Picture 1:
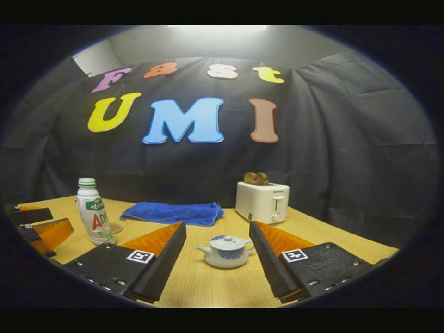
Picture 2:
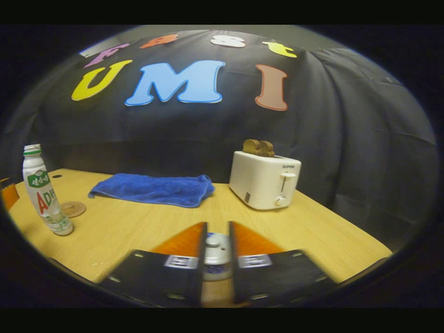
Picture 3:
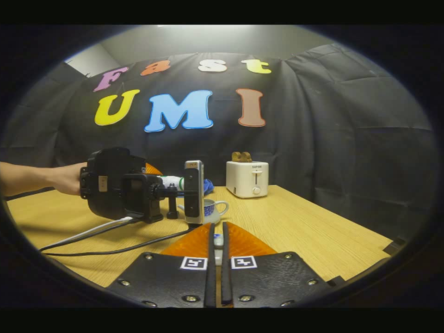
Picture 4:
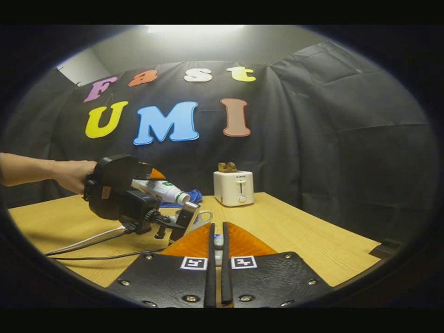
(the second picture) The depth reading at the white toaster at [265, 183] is 321mm.
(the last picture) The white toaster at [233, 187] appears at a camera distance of 524mm.
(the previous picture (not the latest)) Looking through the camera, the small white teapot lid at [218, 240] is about 97mm away.
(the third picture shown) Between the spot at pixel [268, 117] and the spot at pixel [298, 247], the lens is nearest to the spot at pixel [298, 247].
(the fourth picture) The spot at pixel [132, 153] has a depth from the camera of 635mm.
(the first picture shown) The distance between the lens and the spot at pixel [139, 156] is 545mm.
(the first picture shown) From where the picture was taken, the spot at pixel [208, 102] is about 588mm away.
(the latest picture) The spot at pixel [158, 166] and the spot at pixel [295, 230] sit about 665mm from each other.
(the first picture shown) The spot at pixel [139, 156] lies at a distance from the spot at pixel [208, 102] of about 421mm.
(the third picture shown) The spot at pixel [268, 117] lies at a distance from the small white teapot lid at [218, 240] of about 743mm.
